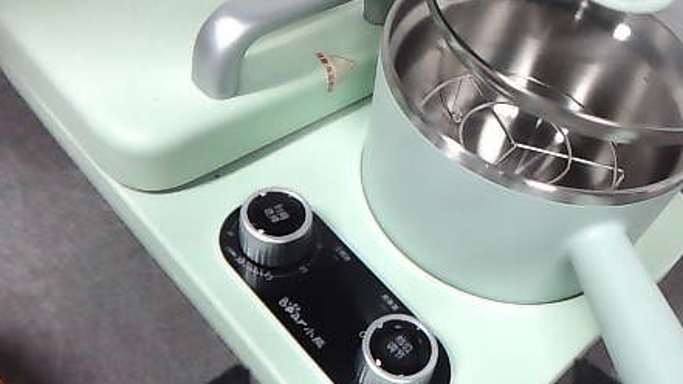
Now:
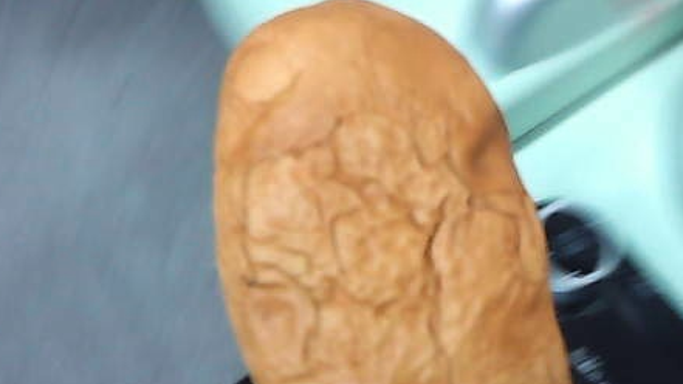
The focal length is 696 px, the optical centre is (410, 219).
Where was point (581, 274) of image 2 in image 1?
[283, 235]
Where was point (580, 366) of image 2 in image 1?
[285, 308]
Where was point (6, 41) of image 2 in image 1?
out of view
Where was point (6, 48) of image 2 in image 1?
out of view
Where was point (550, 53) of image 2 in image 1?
[261, 87]
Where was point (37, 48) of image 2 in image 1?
out of view
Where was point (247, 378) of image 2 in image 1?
on the gripper
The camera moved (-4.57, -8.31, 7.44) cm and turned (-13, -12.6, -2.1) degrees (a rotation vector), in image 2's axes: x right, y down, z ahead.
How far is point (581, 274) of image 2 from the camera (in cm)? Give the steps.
Same point in image 1: (283, 235)
Lens distortion: small
With the camera's turn undone = (283, 235) rotated by (13, 12.6, 2.1) degrees = (439, 74)
Disparity in y = 74 - 274 = -200 px
Pixels from centre = 74 - 219 = -145 px
Depth = (focal length × move down - pixels from centre × move ahead) / disparity = (696 × (-8.31) - (-145) × 7.44) / (-200) = (-5783.76 - (-1078.8)) / (-200) = -4704.96 / (-200) = 23.5 cm
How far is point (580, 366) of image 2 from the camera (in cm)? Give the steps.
Same point in image 1: (285, 308)
Lens distortion: small
With the camera's turn undone = (285, 308) rotated by (13, 12.6, 2.1) degrees = (440, 147)
Disparity in y = 147 - 366 = -219 px
Pixels from centre = 147 - 219 = -72 px
Depth = (focal length × move down - pixels from centre × move ahead) / disparity = (696 × (-8.31) - (-72) × 7.44) / (-219) = (-5783.76 - (-535.68)) / (-219) = -5248.08 / (-219) = 24.0 cm
